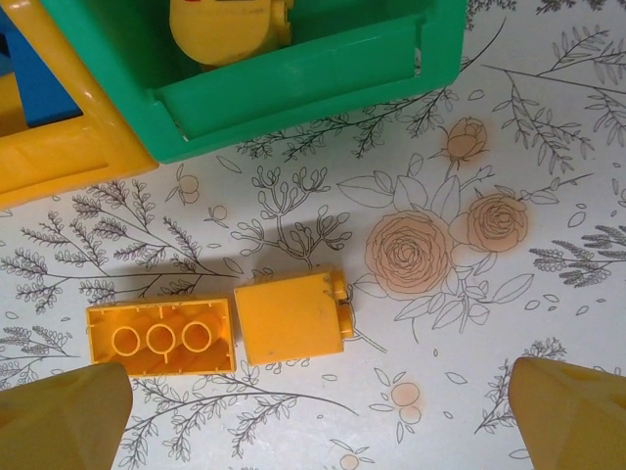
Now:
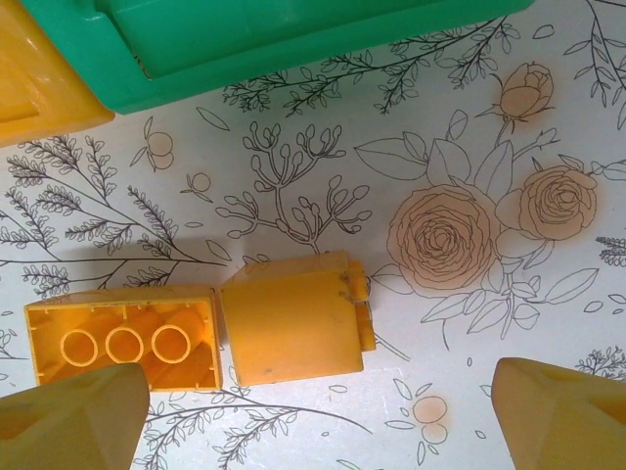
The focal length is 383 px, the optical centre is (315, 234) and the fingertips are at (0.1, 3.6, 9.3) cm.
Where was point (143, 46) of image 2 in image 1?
[183, 119]
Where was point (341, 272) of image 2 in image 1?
[324, 275]
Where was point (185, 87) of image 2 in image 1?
[212, 144]
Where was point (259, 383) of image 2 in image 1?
[264, 363]
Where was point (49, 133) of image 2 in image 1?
[108, 179]
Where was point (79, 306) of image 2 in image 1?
[128, 308]
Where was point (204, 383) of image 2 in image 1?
[222, 367]
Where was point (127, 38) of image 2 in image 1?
[173, 115]
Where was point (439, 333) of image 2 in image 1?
[410, 329]
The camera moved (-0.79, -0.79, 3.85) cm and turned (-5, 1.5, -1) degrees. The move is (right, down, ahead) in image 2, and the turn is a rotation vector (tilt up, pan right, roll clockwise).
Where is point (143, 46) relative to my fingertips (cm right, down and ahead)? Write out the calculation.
Match in image 1: (183, 119)
Lens distortion: small
With the camera's turn undone = (183, 119) rotated by (5, -1.5, 1) degrees = (170, 78)
Disparity in y = 78 - 46 = 32 px
Pixels from centre = 78 - 234 = -156 px
Depth = (focal length × move down - pixels from centre × move ahead) / disparity = (383 × (-0.79) - (-156) × 3.85) / 32 = (-302.57 - (-600.6)) / 32 = 298.03 / 32 = 9.3 cm
Right of the camera = (x - centre x) × depth / focal length = (143 - 315) × 9.3 / 383 = -4.2 cm
Down from the camera = (y - centre y) × depth / focal length = (46 - 234) × 9.3 / 383 = -4.6 cm
From the fingertips = (right, down, depth) - fingertips = (-4.2, -4.6, 9.3) - (0.1, 3.6, 9.3) = (-4.3, -8.2, 0.0) cm
Would closing now pinch that exact spot? no
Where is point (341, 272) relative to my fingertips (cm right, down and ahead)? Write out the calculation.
Match in image 1: (324, 275)
Lens distortion: small
With the camera's turn undone = (324, 275) rotated by (5, -1.5, 1) degrees = (314, 241)
Disparity in y = 241 - 272 = -31 px
Pixels from centre = 241 - 234 = 7 px
Depth = (focal length × move down - pixels from centre × move ahead) / disparity = (383 × (-0.79) - 7 × 3.85) / (-31) = (-302.57 - 26.95) / (-31) = -329.52 / (-31) = 10.6 cm
Right of the camera = (x - centre x) × depth / focal length = (341 - 315) × 10.6 / 383 = 0.7 cm
Down from the camera = (y - centre y) × depth / focal length = (272 - 234) × 10.6 / 383 = 1.1 cm
From the fingertips = (right, down, depth) - fingertips = (0.7, 1.1, 10.6) - (0.1, 3.6, 9.3) = (0.6, -2.5, 1.3) cm
Would closing now pinch that exact spot? no
